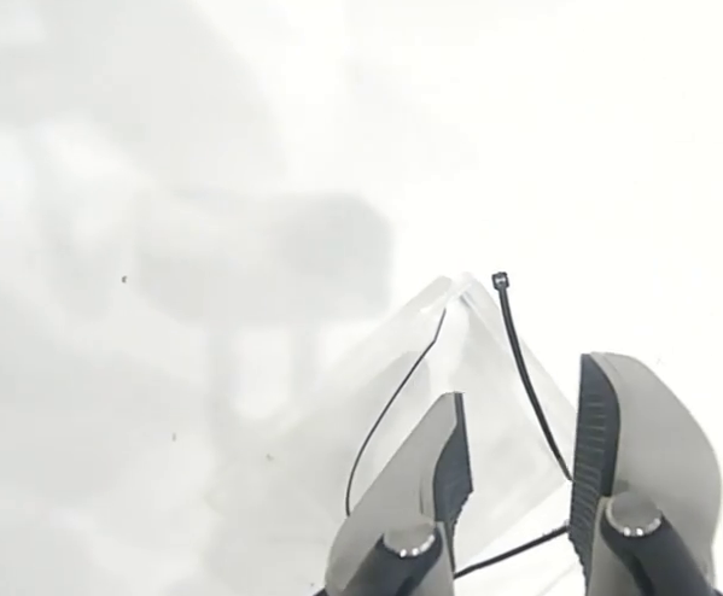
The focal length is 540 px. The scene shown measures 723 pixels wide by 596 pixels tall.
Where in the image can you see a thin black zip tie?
(532, 397)

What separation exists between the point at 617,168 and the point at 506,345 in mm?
77

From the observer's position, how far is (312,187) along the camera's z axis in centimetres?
19.4

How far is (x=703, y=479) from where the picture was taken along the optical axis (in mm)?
77

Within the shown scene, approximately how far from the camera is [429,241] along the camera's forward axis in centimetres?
19.2

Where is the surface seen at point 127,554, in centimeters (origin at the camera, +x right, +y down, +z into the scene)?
(-7.4, 8.8, 19.9)

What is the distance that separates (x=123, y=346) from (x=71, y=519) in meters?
0.059

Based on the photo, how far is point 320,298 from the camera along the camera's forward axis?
19.4 cm

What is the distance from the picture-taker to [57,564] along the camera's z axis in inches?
7.85

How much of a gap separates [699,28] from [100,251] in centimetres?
21.3

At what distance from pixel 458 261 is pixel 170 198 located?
0.293 ft

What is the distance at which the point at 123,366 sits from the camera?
0.646 ft

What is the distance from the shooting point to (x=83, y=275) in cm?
19.7

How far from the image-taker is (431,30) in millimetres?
191

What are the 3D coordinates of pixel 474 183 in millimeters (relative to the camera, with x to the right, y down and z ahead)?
(41, -39, 191)
